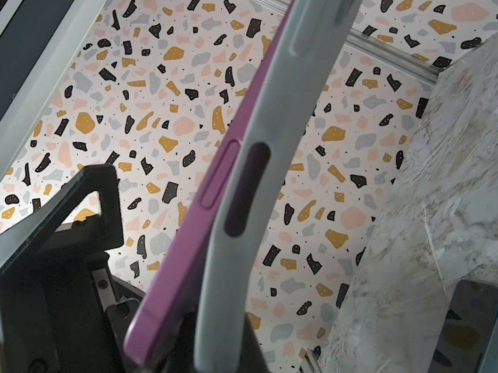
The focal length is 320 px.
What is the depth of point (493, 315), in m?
0.333
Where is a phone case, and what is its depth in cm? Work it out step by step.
Location: (475, 303)
Edge pixels: (435, 346), (481, 361)
Span in the image = sqrt((481 - 435)**2 + (361 - 346)**2) = 48 px
Real span ~ 5.2 cm
Depth = focal length * real span / span in the image = 320 * 5.2 / 48 = 34.7 cm
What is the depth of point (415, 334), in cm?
44.4
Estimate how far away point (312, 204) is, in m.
0.824
